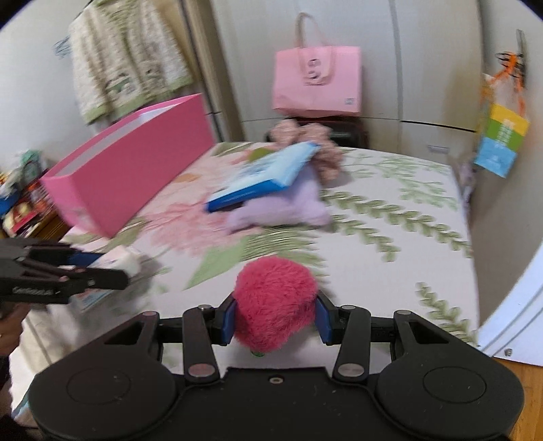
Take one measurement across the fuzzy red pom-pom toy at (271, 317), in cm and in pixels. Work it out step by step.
Actual size ≈ 5.3 cm
Edges: (266, 353), (280, 257)
Size in the image = √((280 − 266)² + (353 − 257)²) = 97 px
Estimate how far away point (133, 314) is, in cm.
20.0
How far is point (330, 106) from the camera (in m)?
0.742
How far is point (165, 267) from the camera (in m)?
0.238
